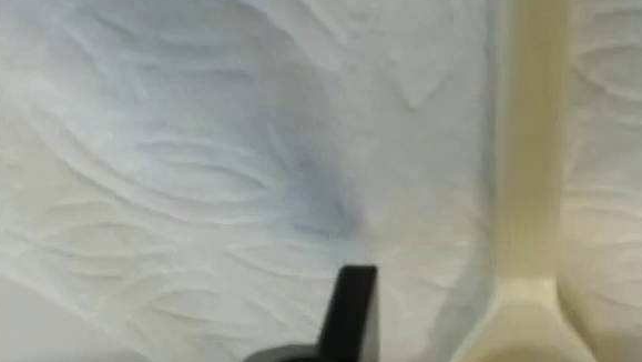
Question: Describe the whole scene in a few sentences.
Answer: A white, embossed sheet that looks like a paper towel fills most of the view, with a soft bluish shadow across it. On the right, a pale cream utensil that looks like a spoon lies with its handle pointing up and its wider end cut off at the bottom. A dark object pokes in from the bottom edge near the middle.

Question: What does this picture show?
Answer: It shows a close, slightly blurry view of a cream spoon-like utensil on a white embossed sheet, with a dark object at the bottom edge.

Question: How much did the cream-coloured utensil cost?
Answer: The photo can't show its price.

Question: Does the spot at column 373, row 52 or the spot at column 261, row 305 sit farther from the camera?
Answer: the spot at column 261, row 305

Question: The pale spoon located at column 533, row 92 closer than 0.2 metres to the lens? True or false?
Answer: true

